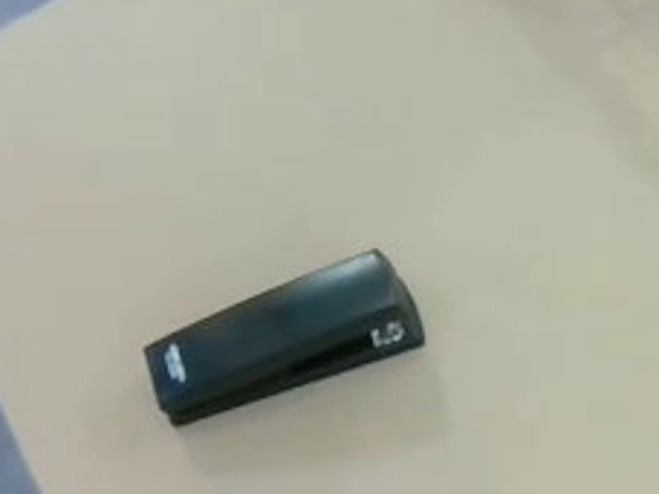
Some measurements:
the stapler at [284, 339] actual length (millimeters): 115
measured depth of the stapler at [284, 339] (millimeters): 431
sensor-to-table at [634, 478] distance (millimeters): 450
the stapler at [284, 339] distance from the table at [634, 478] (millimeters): 163
